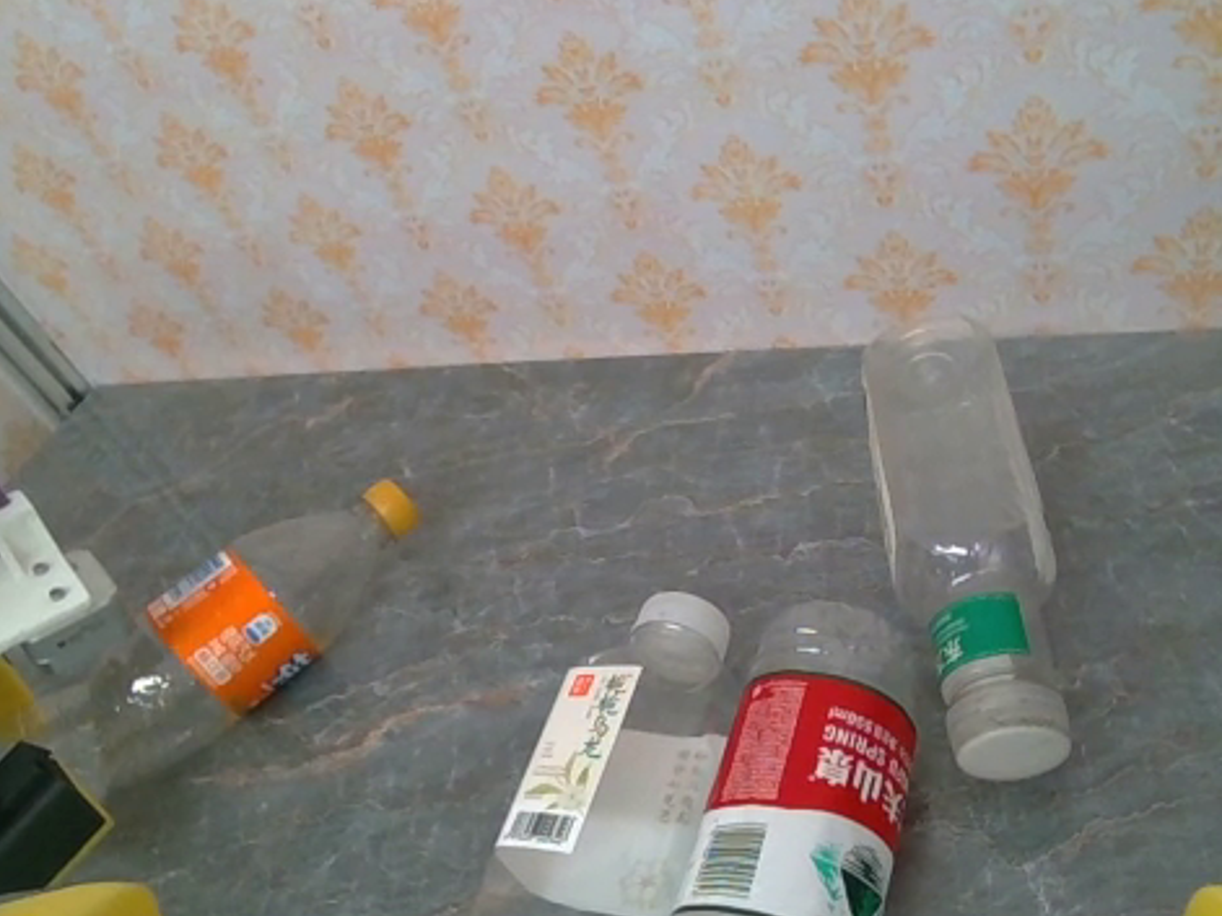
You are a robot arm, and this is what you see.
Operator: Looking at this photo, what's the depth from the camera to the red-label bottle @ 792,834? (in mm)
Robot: Depth: 320 millimeters.
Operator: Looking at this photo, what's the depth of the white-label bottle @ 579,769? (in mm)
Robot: Depth: 370 millimeters.
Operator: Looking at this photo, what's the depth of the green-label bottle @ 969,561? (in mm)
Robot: Depth: 375 millimeters.
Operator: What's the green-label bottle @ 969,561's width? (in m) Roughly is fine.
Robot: Roughly 0.06 meters.
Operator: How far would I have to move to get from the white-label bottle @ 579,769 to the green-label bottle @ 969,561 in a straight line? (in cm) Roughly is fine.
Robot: My estimate is 16 centimeters.
